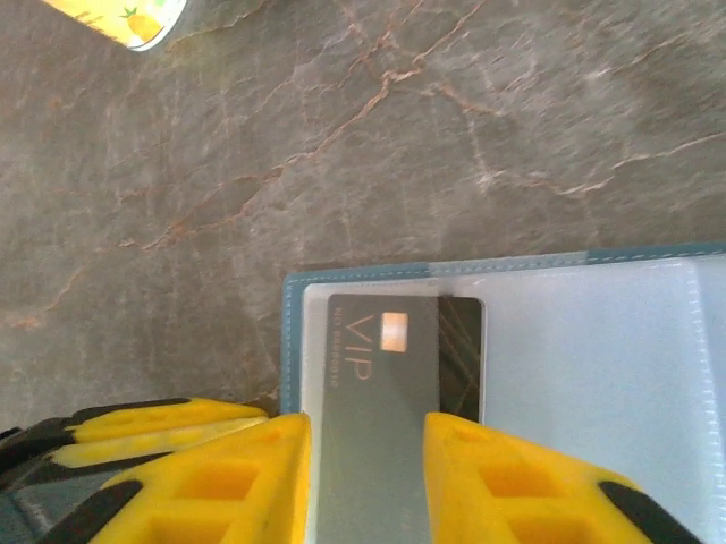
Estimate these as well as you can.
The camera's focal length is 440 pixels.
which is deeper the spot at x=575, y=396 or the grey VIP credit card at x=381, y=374 the grey VIP credit card at x=381, y=374
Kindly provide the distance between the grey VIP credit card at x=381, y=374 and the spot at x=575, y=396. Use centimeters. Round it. 5 centimeters
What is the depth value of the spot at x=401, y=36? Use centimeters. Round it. 15 centimeters
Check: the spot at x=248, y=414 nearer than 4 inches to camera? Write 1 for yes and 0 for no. 0
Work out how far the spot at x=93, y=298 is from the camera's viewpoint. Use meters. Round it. 0.25 meters
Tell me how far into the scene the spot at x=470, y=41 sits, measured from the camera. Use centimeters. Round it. 14 centimeters
